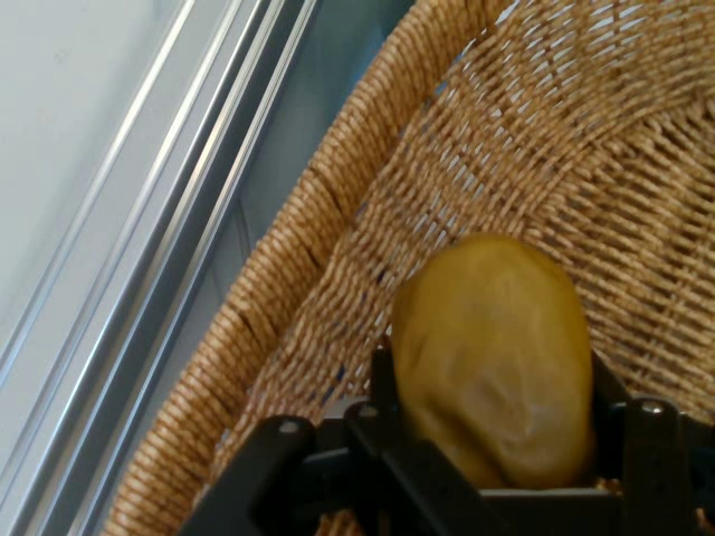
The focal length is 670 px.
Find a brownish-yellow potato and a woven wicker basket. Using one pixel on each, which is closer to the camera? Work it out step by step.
Brownish-yellow potato: pixel (493, 352), depth ≈ 14.7 cm
Woven wicker basket: pixel (554, 127), depth ≈ 23.6 cm
Depths: 14.7 < 23.6
Answer: brownish-yellow potato
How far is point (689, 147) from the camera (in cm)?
23.0
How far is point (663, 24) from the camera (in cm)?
22.7
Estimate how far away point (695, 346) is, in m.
0.21
